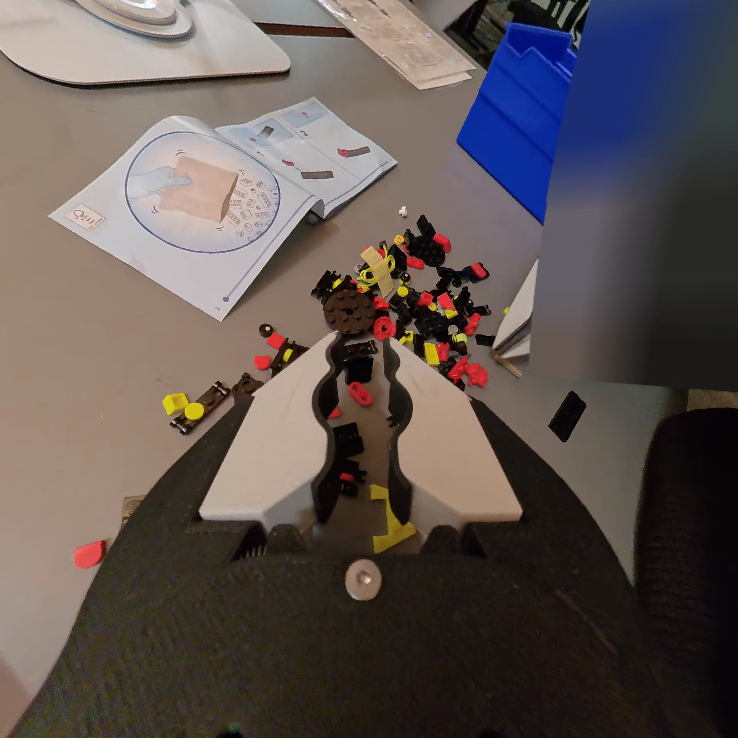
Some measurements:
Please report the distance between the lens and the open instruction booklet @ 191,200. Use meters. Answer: 0.181 m.
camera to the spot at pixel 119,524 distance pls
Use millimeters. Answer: 121 mm.
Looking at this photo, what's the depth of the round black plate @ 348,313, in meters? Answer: 0.199 m.
